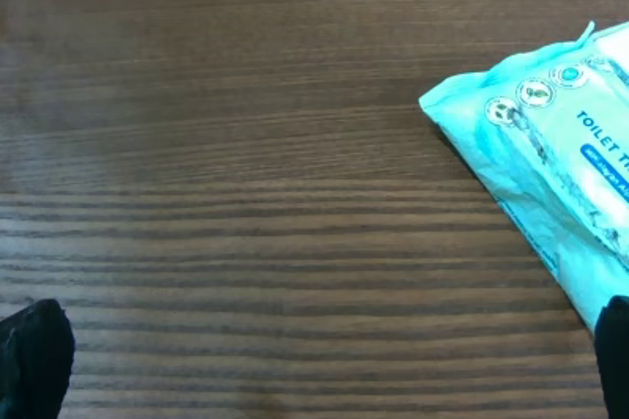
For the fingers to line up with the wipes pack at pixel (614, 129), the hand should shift 4.1in to the right.
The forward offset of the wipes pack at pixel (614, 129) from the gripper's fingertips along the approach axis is 4.0in.
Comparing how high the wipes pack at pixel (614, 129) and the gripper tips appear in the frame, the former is higher.
